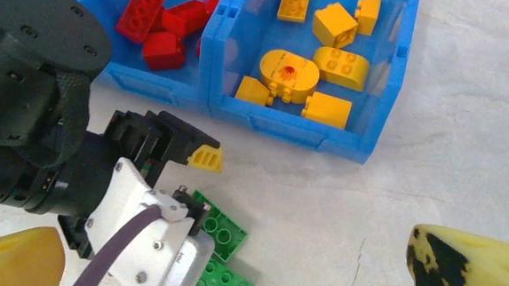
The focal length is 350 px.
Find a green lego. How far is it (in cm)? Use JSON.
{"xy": [219, 285], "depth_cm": 29.5}
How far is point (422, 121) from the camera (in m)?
0.36
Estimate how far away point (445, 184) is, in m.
0.33
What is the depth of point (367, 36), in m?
0.41
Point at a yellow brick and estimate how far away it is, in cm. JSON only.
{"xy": [342, 67], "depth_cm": 36.9}
